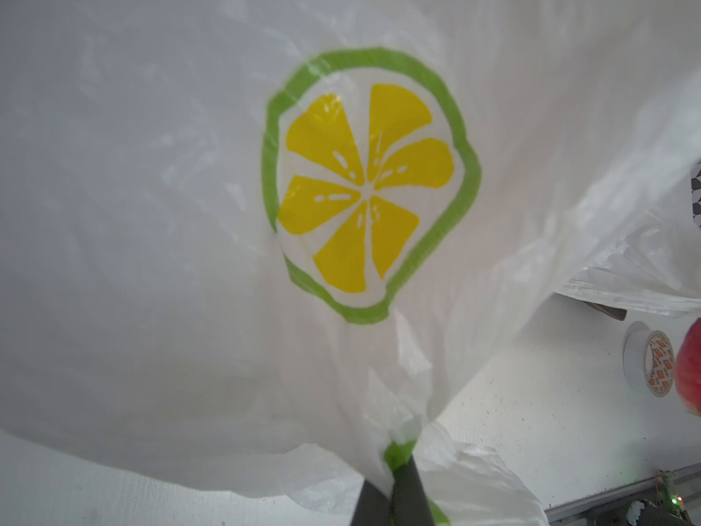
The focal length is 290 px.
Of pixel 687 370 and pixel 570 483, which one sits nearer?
pixel 687 370

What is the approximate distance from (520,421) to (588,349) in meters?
0.149

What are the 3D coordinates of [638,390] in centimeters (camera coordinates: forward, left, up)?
(37.7, -40.6, -16.8)

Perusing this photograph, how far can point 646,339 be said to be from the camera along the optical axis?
38.0 centimetres

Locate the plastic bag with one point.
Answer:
[113, 182]

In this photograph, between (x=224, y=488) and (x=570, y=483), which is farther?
(x=570, y=483)

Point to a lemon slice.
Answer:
(366, 186)

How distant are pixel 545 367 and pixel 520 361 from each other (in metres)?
0.041

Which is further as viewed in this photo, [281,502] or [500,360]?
[500,360]

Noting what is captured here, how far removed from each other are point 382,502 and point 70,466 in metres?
0.232

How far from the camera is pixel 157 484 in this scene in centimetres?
20.1

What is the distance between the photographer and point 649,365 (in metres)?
0.370

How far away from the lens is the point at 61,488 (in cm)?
18.7

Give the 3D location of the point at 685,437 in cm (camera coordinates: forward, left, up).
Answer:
(41.9, -54.2, -26.2)

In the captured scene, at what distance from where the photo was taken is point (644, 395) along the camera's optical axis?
1.280 feet

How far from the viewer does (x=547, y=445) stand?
0.313m

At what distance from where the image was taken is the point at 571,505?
314mm

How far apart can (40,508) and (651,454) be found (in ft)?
2.170

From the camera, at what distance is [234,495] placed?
0.705 ft
